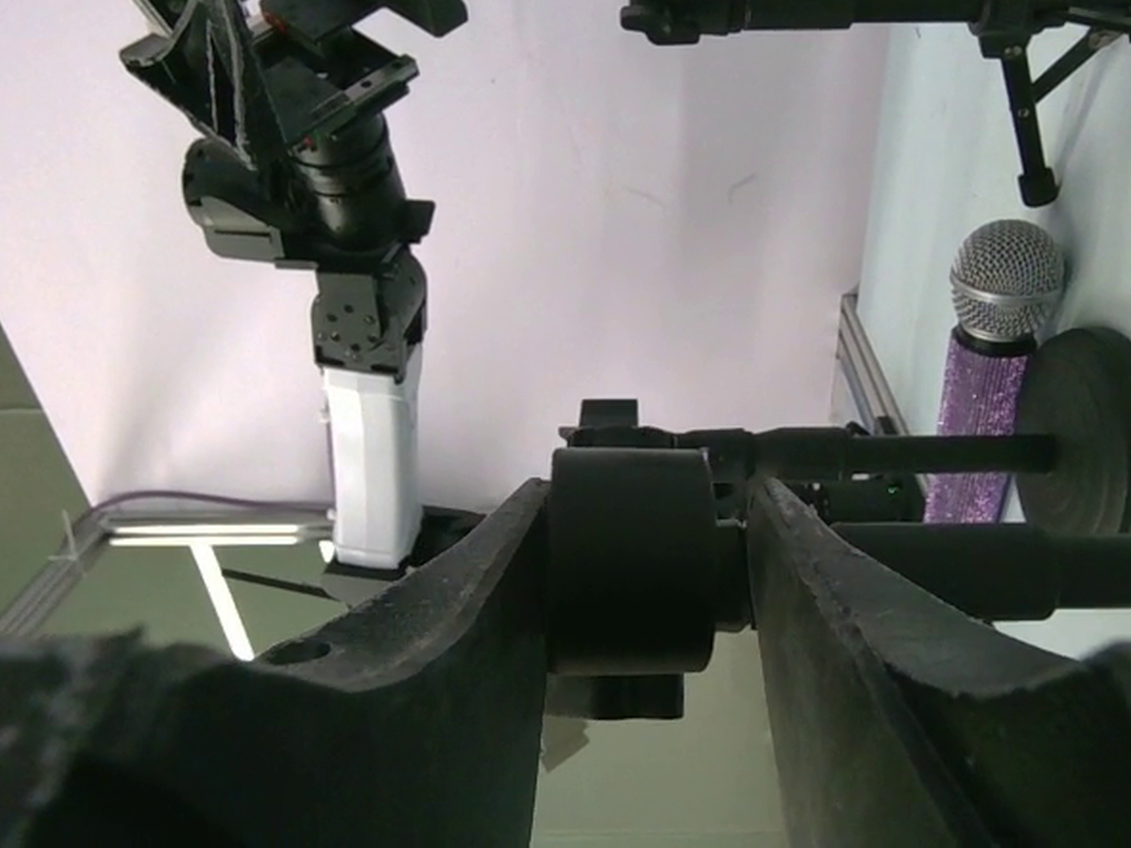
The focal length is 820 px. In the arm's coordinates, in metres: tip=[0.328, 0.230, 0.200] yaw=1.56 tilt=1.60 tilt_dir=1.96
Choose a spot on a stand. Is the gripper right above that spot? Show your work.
Stand: at (1013, 2)
Going straight down, the gripper lands: right of the image
Offset right in the image ≈ 0.193 m (measured in the arm's xy plane; from this camera angle, the point appears left of the landing spot)
Offset up in the image ≈ 0.089 m
Image right, in the arm's axes = (cos(yaw), sin(yaw)) = (cos(1.56), sin(1.56)) = (0.011, 1.000)
Image up, in the arm's axes = (-sin(yaw), cos(yaw)) = (-1.000, 0.011)
Move = offset right × image right + offset up × image up = 0.193 × (0.011, 1.000) + 0.089 × (-1.000, 0.011) = (-0.087, 0.194) m
Goal = tip + move = (0.328, 0.230) + (-0.087, 0.194) = (0.241, 0.424) m
Length of the move = √((-0.087)² + 0.194²) = 0.213 m
Lined up (within 0.02 m)? 0.213 ≥ 0.02, so no
